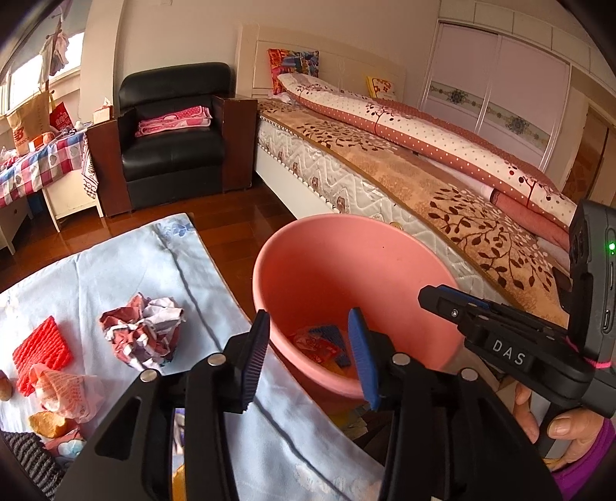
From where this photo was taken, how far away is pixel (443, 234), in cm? About 44.3 centimeters.
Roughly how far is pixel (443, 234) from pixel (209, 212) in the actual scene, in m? About 1.080 meters.
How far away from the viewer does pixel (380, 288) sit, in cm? About 34.5 centimeters.
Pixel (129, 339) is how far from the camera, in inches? About 5.1 inches.
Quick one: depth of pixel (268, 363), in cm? About 17.5 centimeters.
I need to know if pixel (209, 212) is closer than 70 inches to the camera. Yes.
